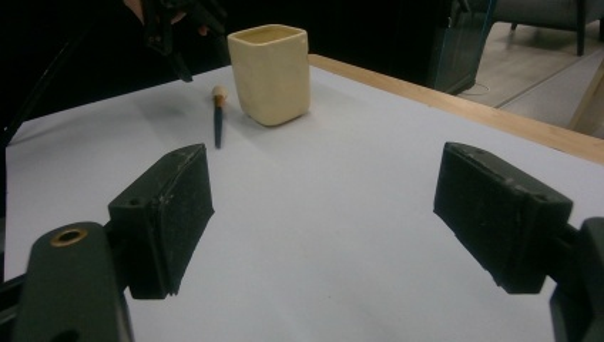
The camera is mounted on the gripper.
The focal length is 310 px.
distance from camera to pixel (x=499, y=314)? Reply in plain English.

Pixel (x=499, y=314) appears at a camera distance of 19.8 centimetres.

distance from camera to pixel (x=144, y=126)? Reply in plain English.

Pixel (x=144, y=126) appears at a camera distance of 45.3 centimetres.

distance from camera to pixel (x=557, y=211)? Reply in plain English.

Pixel (x=557, y=211) appears at a camera distance of 7.0 centimetres.

